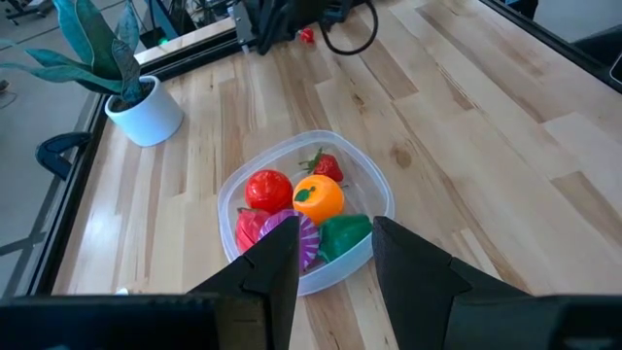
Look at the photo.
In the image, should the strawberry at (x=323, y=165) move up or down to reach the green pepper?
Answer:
down
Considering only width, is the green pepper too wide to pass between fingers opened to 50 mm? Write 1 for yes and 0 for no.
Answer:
0
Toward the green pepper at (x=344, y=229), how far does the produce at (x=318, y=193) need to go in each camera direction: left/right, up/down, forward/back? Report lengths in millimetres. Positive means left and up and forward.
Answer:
(-23, -31, -19)
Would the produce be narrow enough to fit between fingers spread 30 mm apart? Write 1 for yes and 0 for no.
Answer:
0
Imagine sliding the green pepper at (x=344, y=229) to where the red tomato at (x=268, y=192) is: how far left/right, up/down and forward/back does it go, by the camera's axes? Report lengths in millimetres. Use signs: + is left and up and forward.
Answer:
(74, 30, 51)
